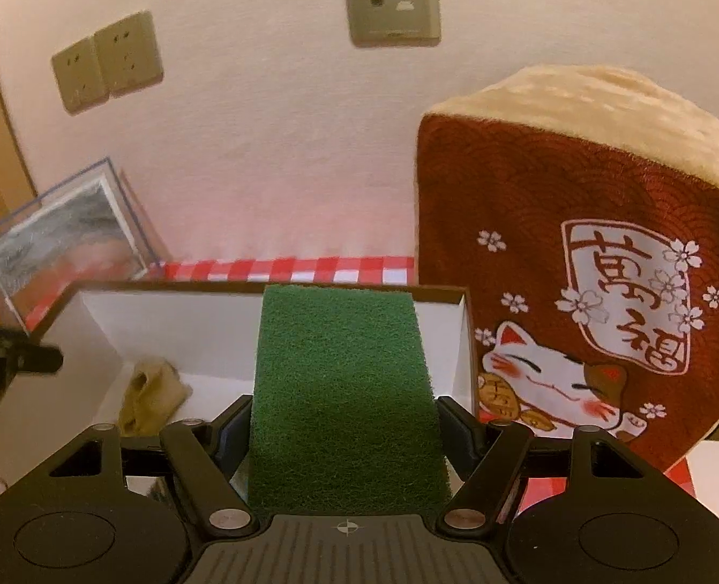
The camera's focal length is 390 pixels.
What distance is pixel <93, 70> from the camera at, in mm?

Roughly 351 mm.

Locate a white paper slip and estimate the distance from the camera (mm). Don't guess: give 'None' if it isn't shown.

None

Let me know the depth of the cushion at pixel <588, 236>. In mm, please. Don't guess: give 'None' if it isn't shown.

Roughly 173 mm.

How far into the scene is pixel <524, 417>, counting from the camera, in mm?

Roughly 272 mm.

